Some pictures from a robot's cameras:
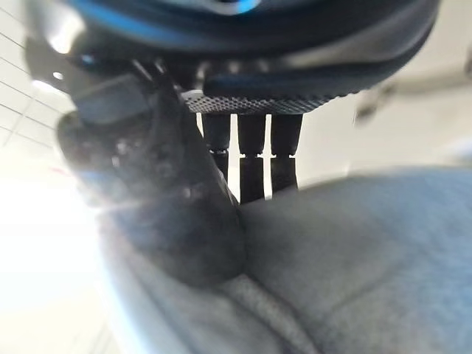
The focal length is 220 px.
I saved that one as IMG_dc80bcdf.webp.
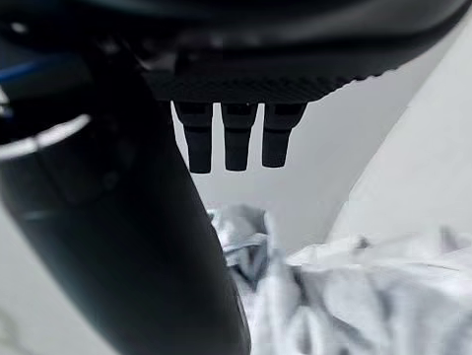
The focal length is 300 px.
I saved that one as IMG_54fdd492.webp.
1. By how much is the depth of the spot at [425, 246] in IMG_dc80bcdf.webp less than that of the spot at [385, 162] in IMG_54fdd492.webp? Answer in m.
0.450
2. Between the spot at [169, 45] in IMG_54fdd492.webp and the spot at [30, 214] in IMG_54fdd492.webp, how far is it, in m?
0.036
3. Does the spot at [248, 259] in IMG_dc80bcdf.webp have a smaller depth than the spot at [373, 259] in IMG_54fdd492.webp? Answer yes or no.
Yes.
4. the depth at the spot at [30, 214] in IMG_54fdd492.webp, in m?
0.044
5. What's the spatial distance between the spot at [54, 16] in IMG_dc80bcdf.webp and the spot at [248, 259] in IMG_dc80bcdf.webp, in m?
0.077
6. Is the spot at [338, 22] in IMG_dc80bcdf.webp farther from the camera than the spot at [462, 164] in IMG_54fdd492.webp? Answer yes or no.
No.
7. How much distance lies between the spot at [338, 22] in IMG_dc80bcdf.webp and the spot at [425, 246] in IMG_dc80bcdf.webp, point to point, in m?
0.069
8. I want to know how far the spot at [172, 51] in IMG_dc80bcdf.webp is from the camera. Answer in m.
0.053
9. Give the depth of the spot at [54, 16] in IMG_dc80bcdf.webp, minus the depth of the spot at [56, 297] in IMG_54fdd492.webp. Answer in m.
-0.492
